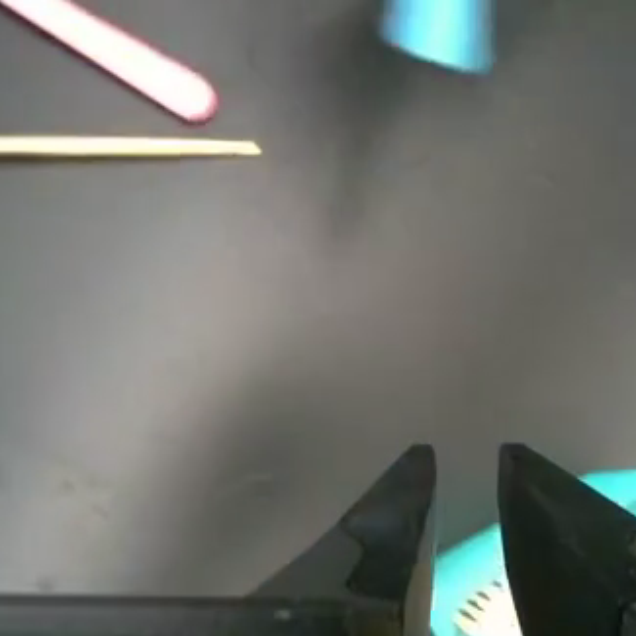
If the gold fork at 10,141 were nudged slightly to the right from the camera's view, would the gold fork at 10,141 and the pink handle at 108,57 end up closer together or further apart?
Closer together.
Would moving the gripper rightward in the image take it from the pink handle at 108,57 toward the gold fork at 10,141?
No.
